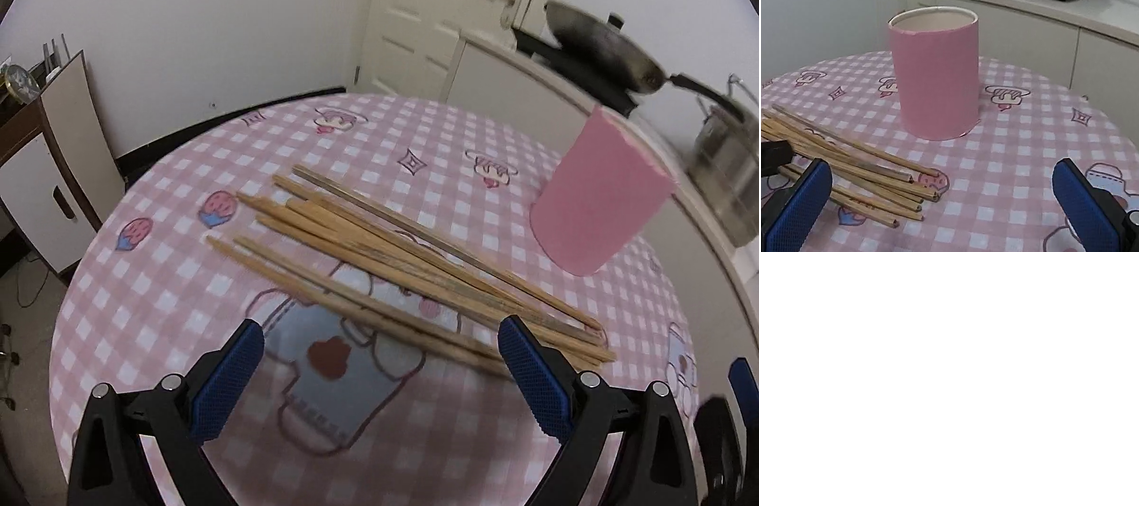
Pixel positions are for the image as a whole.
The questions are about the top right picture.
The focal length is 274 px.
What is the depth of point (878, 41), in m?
1.763
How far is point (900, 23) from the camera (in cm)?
25.2
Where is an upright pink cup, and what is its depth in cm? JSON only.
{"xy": [936, 72], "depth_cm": 22.0}
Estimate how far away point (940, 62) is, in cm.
21.6
